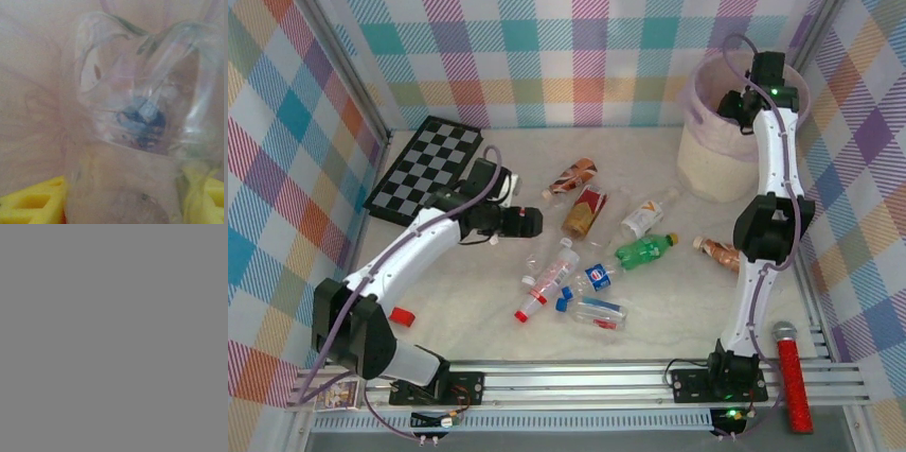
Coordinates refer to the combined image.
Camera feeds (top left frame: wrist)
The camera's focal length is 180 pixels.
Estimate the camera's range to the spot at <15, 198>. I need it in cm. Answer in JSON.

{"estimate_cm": 6.7}

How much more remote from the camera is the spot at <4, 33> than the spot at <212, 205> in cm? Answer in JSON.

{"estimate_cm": 15.5}

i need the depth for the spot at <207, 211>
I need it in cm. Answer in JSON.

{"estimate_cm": 5.5}

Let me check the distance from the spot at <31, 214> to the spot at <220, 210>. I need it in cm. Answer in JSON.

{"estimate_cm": 6.0}

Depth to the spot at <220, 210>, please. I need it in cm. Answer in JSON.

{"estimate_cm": 5.5}

